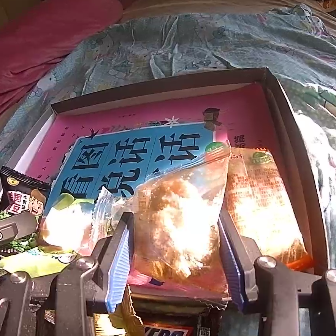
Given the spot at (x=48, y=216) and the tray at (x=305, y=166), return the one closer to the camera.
The tray at (x=305, y=166)
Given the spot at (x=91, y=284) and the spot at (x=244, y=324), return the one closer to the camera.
The spot at (x=91, y=284)
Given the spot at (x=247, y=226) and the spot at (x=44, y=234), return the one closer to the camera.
The spot at (x=247, y=226)
